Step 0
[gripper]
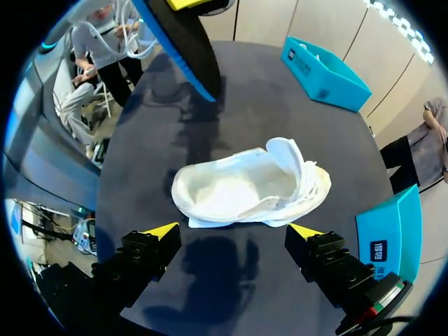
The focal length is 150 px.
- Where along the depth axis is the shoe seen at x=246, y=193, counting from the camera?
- The shoe seen at x=246, y=193 sits about 25.2 centimetres away.
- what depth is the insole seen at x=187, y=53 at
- 6.2 centimetres, roughly.
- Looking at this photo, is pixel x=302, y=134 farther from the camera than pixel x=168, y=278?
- yes
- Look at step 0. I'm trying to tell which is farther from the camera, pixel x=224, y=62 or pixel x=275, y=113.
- My answer is pixel x=224, y=62.
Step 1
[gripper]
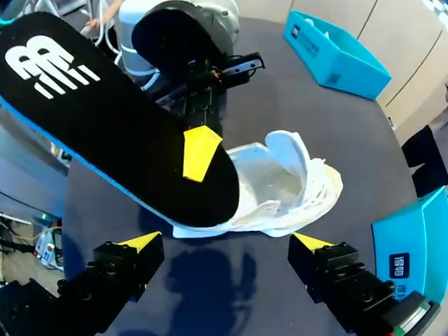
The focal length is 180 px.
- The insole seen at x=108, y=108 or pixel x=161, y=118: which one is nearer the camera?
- The insole seen at x=108, y=108 sits closer.
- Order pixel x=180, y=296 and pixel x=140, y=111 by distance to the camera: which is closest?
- Pixel x=140, y=111 sits closer.
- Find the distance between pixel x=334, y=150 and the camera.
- It's roughly 33.5 centimetres from the lens.
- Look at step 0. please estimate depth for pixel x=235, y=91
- Depth: 39.7 centimetres.
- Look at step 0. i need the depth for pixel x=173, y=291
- About 19.1 centimetres.
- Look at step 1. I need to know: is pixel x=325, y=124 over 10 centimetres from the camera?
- yes
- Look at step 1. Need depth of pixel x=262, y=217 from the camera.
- Approximately 17.6 centimetres.
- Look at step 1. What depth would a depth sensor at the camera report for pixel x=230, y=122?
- Roughly 33.8 centimetres from the viewpoint.
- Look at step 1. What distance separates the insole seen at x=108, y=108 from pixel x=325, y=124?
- Close to 42.7 centimetres.
